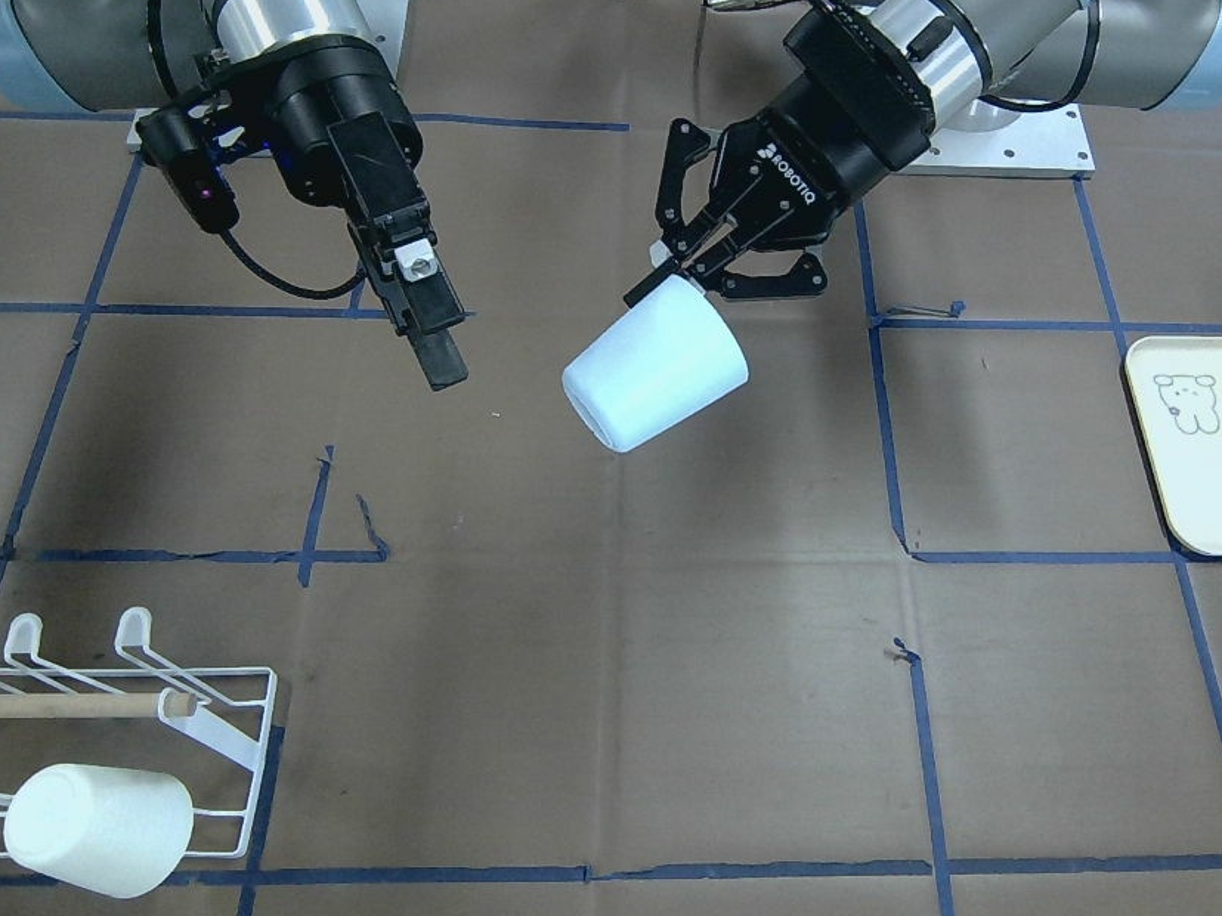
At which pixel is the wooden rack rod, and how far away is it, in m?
(163, 702), 0.607 m
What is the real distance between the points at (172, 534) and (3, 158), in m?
0.482
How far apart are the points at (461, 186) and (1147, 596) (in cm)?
74.6
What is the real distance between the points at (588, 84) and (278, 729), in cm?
70.9
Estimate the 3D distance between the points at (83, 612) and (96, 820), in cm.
26.9
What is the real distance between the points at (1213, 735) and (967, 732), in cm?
19.5
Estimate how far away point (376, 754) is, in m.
0.768
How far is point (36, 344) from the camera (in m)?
0.931
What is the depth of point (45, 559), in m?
0.832
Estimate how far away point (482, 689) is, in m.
0.796
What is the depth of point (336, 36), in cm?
53.7
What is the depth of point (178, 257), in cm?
98.5
